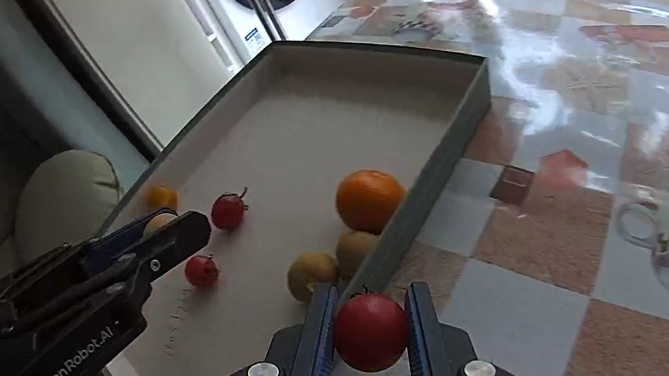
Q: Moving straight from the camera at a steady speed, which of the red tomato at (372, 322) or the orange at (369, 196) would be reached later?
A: The orange
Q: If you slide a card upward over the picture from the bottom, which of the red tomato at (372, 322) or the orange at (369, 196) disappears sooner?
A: The red tomato
